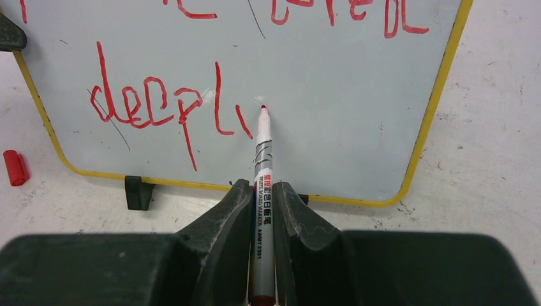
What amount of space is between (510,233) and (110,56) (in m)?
0.342

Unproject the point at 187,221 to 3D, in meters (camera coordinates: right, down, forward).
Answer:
(-0.074, 0.063, 0.251)

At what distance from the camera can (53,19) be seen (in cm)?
18.7

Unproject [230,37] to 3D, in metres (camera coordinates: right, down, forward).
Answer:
(-0.024, -0.073, 0.175)

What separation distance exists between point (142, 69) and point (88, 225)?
16.2 cm

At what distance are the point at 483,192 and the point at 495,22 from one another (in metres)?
0.212

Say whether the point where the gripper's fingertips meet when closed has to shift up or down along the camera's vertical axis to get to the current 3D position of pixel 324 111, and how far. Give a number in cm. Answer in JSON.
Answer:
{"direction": "up", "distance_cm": 4.6}

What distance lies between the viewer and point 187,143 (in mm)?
219

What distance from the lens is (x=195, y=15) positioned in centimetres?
17.2

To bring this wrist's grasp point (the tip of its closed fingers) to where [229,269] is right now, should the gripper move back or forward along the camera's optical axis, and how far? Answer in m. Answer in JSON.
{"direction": "back", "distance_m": 0.092}

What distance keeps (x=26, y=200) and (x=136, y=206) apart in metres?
0.130

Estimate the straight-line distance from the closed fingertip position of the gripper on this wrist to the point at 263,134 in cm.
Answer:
3.5

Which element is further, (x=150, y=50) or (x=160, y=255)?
(x=150, y=50)

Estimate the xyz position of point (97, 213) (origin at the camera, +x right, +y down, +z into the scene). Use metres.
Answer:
(-0.162, 0.058, 0.261)

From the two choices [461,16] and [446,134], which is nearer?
[461,16]

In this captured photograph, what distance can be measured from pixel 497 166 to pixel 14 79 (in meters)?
0.537

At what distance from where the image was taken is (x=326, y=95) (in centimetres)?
18.3

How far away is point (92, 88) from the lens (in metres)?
0.208

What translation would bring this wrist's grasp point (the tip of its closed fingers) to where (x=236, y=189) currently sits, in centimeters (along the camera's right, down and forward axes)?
(-1.1, -0.2, -2.7)

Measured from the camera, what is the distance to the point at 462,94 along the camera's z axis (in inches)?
11.12

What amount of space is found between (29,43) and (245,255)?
22.7 centimetres

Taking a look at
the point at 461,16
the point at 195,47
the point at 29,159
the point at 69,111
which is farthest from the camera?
the point at 29,159

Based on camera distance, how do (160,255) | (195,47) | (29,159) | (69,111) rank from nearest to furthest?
(160,255)
(195,47)
(69,111)
(29,159)

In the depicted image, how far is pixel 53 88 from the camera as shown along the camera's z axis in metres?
0.213

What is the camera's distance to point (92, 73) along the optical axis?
20.2 centimetres

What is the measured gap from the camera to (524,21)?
31.4 cm

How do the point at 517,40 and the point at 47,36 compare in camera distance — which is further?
the point at 517,40
